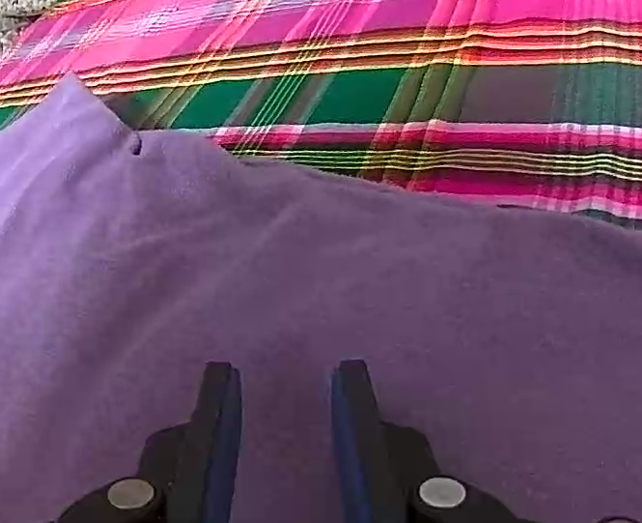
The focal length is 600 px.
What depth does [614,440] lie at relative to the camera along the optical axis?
10.8 cm

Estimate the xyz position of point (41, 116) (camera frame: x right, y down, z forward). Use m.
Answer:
(-0.143, -0.073, 0.273)

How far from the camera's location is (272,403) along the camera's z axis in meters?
0.14

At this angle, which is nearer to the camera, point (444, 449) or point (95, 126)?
point (444, 449)

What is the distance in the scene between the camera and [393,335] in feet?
0.47

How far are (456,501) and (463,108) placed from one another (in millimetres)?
165

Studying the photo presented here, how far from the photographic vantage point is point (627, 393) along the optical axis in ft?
0.37

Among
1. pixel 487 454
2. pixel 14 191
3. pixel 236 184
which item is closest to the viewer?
pixel 487 454

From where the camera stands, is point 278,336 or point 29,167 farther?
point 29,167

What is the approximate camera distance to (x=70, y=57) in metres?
0.40

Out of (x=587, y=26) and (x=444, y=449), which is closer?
(x=444, y=449)

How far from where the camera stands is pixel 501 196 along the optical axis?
178 millimetres

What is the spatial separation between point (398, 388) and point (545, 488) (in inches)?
1.62

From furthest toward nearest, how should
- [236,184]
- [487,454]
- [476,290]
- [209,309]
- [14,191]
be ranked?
[14,191]
[236,184]
[209,309]
[476,290]
[487,454]

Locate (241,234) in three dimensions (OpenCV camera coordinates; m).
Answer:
(-0.025, -0.008, 0.183)

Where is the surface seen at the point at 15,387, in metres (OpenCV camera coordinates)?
(-0.100, 0.043, 0.175)

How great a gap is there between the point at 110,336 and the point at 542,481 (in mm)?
129

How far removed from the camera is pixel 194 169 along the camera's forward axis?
8.28 inches

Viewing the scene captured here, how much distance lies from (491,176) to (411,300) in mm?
63

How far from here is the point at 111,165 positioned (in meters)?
0.23

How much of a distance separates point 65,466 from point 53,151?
153 mm

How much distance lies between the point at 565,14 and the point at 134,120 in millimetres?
218

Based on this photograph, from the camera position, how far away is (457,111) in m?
0.21
